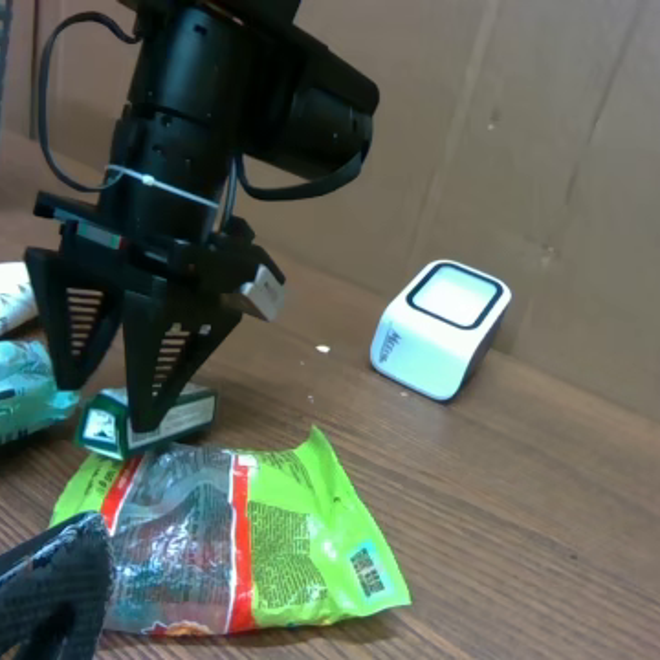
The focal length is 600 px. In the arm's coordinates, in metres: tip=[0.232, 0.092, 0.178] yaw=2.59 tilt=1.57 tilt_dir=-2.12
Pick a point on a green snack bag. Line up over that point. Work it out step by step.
Green snack bag: pixel (248, 541)
Going straight down, the gripper lands: below the picture
Error right in the picture ≈ -0.034 m
Error up in the picture ≈ 0.148 m
Picture right, in the arm's axes = (cos(yaw), sin(yaw)) = (cos(2.59), sin(2.59)) = (-0.852, 0.524)
Picture up, in the arm's axes = (-sin(yaw), cos(yaw)) = (-0.524, -0.852)
Move = error right × picture right + error up × picture up = -0.034 × (-0.852, 0.524) + 0.148 × (-0.524, -0.852) = (-0.049, -0.144) m
New position = tip + move = (0.232, 0.092) + (-0.049, -0.144) = (0.183, -0.052) m
Length of the move = √((-0.049)² + (-0.144)²) = 0.152 m
Lined up before the move (within 0.02 m)? 0.152 ≥ 0.02, so no
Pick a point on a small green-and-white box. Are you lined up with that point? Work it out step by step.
Small green-and-white box: pixel (110, 437)
Going straight down, the gripper lands: below the picture
Error right in the picture ≈ -0.116 m
Error up in the picture ≈ 0.183 m
Picture right, in the arm's axes = (cos(yaw), sin(yaw)) = (cos(2.59), sin(2.59)) = (-0.852, 0.524)
Picture up, in the arm's axes = (-sin(yaw), cos(yaw)) = (-0.524, -0.852)
Move = error right × picture right + error up × picture up = -0.116 × (-0.852, 0.524) + 0.183 × (-0.524, -0.852) = (0.003, -0.217) m
New position = tip + move = (0.232, 0.092) + (0.003, -0.217) = (0.235, -0.125) m
Length of the move = √(0.003² + (-0.217)²) = 0.217 m
Lined up (within 0.02 m)? 0.217 ≥ 0.02, so no
